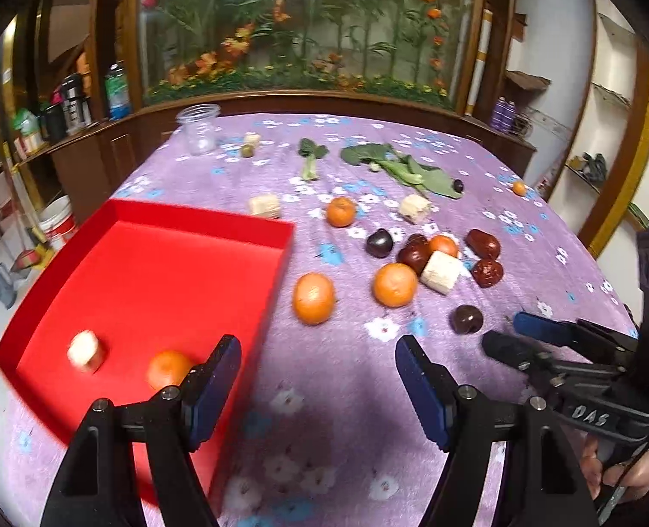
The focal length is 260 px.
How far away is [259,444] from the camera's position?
0.425ft

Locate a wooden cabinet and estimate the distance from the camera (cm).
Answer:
[303, 104], 112.4 cm

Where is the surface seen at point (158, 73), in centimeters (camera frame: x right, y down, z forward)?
(-85.5, -99.9, 89.8)

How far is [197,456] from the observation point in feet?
0.38

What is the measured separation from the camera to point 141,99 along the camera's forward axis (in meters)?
0.93

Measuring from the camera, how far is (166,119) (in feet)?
3.36

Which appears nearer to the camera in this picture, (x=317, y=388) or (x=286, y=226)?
(x=317, y=388)

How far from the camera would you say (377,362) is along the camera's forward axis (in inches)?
7.03

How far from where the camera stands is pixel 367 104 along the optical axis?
1.16m

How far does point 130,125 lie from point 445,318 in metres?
1.55

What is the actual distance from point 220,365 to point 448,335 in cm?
18.1

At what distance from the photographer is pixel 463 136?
1288 mm

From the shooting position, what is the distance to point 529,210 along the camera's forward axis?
400 mm

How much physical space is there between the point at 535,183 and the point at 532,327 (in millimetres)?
1640

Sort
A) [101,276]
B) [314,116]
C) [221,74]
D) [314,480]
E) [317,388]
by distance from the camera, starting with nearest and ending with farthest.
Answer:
[314,480], [317,388], [101,276], [314,116], [221,74]

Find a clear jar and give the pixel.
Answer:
(200,128)

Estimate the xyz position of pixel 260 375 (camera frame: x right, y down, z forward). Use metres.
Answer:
(-0.043, 0.076, 0.164)

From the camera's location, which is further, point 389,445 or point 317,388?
point 317,388

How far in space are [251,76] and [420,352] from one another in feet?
4.63

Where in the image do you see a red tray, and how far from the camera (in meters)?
[148,276], 0.204 meters

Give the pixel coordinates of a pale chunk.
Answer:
(84, 351)
